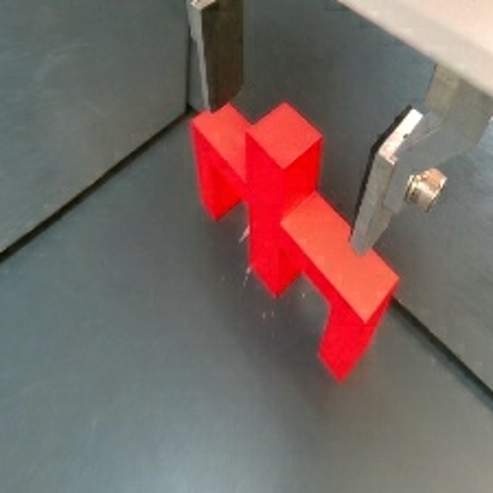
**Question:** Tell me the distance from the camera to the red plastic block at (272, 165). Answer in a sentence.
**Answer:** In camera coordinates, the red plastic block at (272, 165) has a depth of 183 mm.

